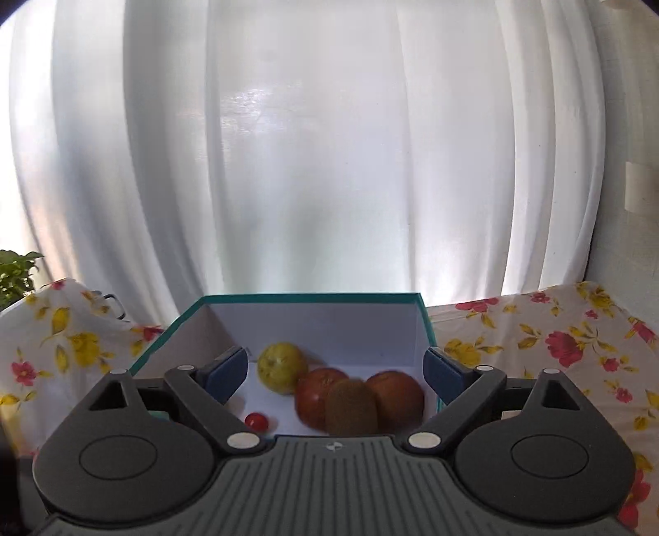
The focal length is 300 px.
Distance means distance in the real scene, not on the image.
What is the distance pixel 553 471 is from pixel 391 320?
33.0cm

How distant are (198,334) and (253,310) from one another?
0.277 ft

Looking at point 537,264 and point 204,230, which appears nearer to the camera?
point 204,230

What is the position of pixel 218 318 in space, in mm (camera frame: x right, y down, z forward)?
(-163, 58, 408)

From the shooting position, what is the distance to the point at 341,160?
42.3 cm

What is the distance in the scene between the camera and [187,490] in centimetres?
3.9

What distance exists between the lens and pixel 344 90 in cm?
37.6

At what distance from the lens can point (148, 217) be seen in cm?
41.9

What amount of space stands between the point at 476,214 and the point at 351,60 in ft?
1.001

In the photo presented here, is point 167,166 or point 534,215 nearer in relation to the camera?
point 167,166

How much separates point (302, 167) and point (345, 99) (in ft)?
0.388

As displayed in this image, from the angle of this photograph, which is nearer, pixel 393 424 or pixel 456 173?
pixel 393 424

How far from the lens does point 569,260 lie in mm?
499

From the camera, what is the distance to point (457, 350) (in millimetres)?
409

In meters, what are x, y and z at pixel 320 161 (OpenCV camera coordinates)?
(-0.020, -0.168, 0.423)

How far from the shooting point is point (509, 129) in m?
0.382

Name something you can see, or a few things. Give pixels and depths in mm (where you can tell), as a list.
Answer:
- kiwi (351, 407): 250 mm
- box (426, 322): 300 mm
- yellow-green fruit (282, 367): 343 mm
- green plant (16, 272)
- cherry tomato (256, 421): 302 mm

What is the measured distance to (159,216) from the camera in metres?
0.424
